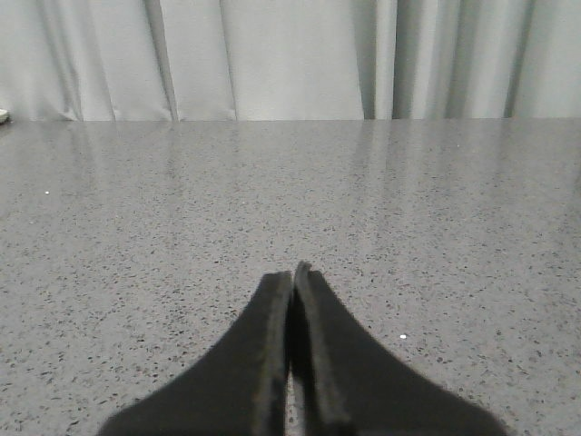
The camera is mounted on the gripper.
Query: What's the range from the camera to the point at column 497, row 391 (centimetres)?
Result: The depth is 19.9 cm.
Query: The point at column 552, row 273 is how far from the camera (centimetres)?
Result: The point at column 552, row 273 sits about 28.5 cm away.
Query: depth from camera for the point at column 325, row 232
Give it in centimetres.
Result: Its depth is about 34.0 cm.
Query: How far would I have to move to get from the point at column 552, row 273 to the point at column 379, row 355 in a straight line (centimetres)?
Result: It comes to 25.9 cm.
